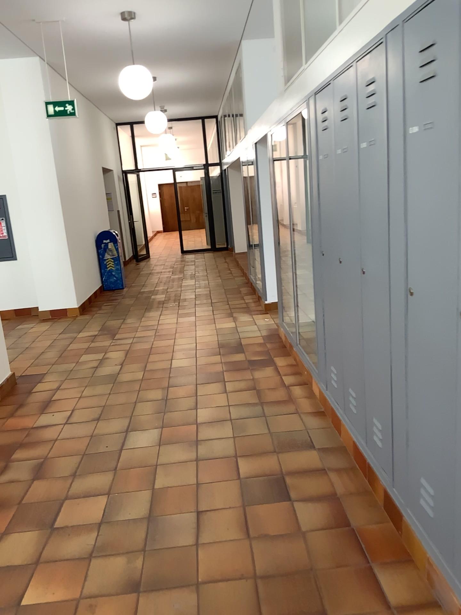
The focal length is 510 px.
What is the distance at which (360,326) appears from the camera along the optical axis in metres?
2.70

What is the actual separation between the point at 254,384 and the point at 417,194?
272cm

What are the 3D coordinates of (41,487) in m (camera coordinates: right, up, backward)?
(-1.10, -1.09, -2.98)

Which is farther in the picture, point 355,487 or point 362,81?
point 355,487

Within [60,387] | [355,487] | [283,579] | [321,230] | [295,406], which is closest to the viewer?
[283,579]

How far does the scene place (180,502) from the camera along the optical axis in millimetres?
2734

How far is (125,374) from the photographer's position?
15.5 ft

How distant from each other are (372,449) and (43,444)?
7.20ft

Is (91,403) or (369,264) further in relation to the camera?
(91,403)

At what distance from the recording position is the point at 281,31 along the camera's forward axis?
4238 mm

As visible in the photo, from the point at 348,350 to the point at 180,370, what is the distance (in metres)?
2.13

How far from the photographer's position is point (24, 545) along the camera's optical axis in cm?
249

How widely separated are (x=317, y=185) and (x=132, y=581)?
8.21ft

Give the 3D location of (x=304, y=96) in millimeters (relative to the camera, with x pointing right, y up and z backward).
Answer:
(499, 1352, -3375)

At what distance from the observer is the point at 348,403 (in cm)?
311

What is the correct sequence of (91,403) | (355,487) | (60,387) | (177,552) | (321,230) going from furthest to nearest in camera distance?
(60,387)
(91,403)
(321,230)
(355,487)
(177,552)

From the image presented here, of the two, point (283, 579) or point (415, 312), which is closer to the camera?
point (415, 312)

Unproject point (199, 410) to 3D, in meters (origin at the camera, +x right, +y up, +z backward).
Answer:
(-0.23, -0.83, -3.86)

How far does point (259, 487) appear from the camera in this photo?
281 centimetres

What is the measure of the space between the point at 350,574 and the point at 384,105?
1950mm

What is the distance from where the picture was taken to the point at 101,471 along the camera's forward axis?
3113mm

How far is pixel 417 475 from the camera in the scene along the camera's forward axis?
2.11m

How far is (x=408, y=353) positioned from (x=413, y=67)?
1.08m
